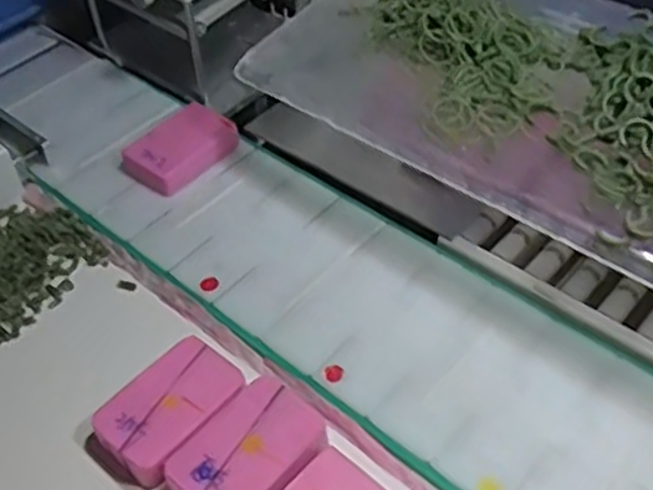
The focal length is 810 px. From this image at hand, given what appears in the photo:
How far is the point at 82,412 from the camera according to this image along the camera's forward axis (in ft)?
1.374

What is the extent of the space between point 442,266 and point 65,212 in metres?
0.243

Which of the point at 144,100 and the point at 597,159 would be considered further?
the point at 144,100

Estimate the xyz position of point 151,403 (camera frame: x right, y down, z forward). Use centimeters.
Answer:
(-8.7, 7.9, 40.0)

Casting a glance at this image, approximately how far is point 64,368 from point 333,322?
15.0cm

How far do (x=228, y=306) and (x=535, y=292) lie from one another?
176mm

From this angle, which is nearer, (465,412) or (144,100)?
(465,412)

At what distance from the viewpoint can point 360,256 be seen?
1.576 ft

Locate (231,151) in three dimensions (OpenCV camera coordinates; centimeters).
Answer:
(-6.4, -6.3, 54.3)

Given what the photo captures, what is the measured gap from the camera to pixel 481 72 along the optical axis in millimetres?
426

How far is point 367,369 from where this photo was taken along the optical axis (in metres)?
0.425

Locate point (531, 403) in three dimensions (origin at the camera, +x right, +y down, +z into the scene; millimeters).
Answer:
(103, 79, 407)

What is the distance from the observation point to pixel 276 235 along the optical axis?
0.494 m

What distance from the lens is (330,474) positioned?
0.372 m

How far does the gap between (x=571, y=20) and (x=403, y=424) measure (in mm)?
250

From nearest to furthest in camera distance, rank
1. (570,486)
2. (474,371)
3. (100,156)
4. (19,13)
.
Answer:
(570,486) → (474,371) → (100,156) → (19,13)

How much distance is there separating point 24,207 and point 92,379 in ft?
0.525

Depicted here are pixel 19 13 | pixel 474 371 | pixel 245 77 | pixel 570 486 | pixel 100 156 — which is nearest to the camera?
pixel 570 486

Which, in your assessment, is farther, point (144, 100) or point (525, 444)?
point (144, 100)

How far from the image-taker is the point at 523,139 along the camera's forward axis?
0.402 metres

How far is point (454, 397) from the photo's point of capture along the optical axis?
410mm

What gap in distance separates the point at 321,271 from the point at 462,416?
0.120 m

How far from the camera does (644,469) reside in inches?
15.00
